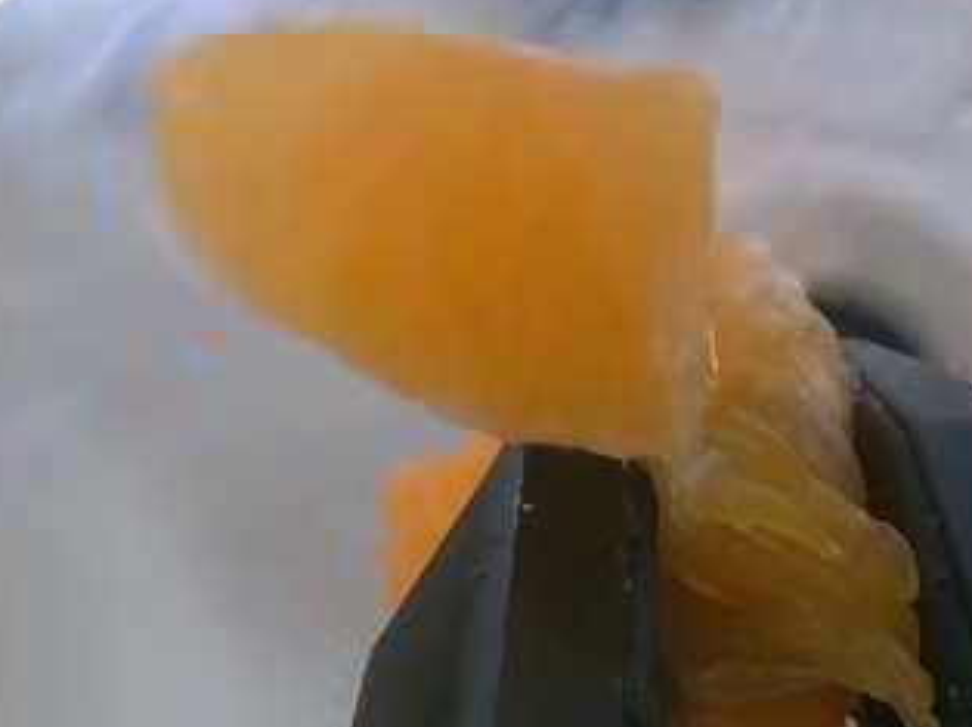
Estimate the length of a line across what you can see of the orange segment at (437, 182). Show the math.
Physical size ~ 2.1 cm
Edges: (402, 392), (462, 41)
Apparent size = sqrt((462 - 402)**2 + (392 - 41)**2) = 356 px
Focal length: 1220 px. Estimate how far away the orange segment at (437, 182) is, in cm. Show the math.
Depth = focal length * physical size / apparent size = 1220 * 2.1 / 356 = 7.2 cm
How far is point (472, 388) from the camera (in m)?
0.071
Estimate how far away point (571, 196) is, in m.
0.070
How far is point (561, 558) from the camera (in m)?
0.066
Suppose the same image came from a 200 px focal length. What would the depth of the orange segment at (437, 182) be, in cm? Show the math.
Depth = focal length * physical size / apparent size = 200 * 2.1 / 356 = 1.2 cm
